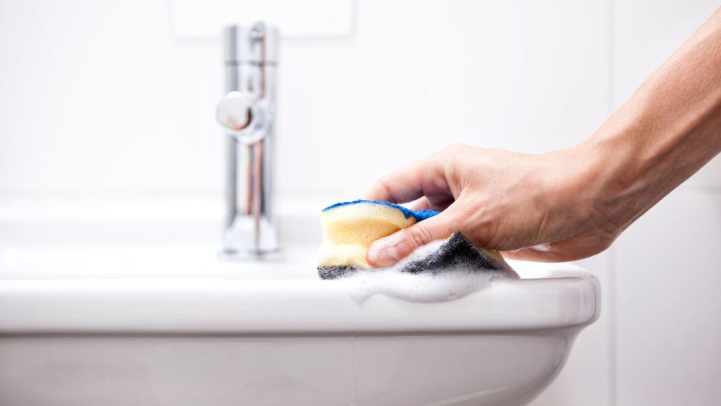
From the camera's viewpoint, the closer of the chrome faucet near x=249, y=140 and the sponge near x=384, y=223 is the sponge.
When sizing up the chrome faucet near x=249, y=140 and the sponge near x=384, y=223, the larger one is the chrome faucet.
